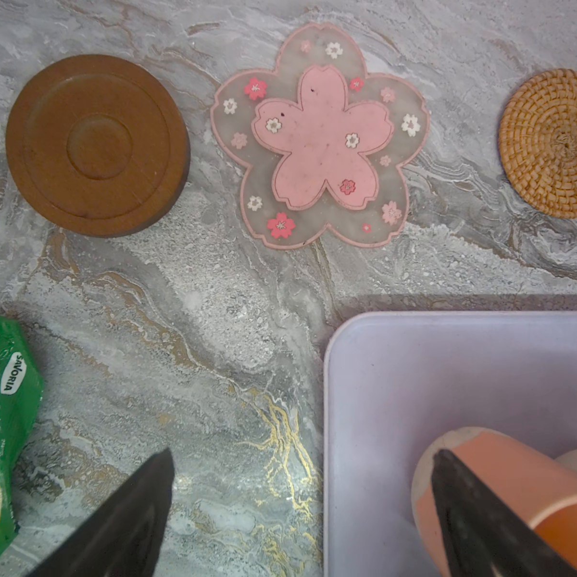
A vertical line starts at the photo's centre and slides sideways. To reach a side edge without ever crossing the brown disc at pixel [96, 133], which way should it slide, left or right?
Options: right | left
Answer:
right
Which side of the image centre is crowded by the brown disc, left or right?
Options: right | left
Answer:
left
